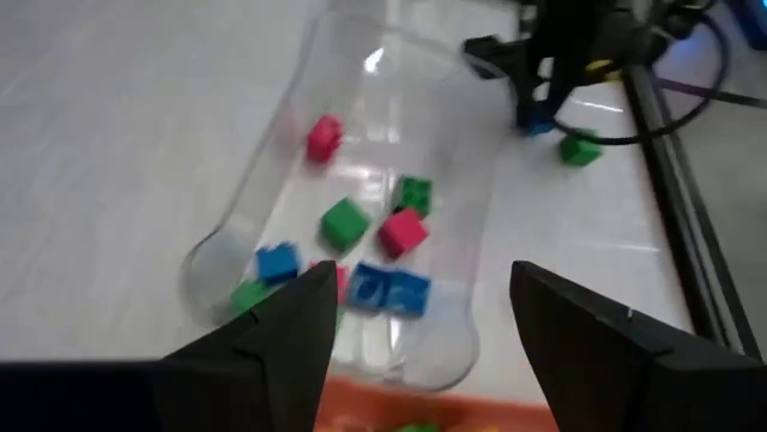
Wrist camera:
> Would pushing the blue brick at (x=278, y=265) to the left, as seen from the camera, move it toward the green studded brick at (x=414, y=187)?
A) yes B) no
B
> To have a horizontal scan of the image reach the green studded brick at (x=414, y=187) before the blue brick at (x=278, y=265), should it begin at the left or right edge?
A) right B) left
A
> Which way does the small green block at (x=248, y=287) travel if it's shoved outward, away from the photo's middle, left or right?
A) right B) left
B
> If this photo were printed across a two-page spread, which page would the small green block at (x=248, y=287) be on, left or right?
A) left B) right
A
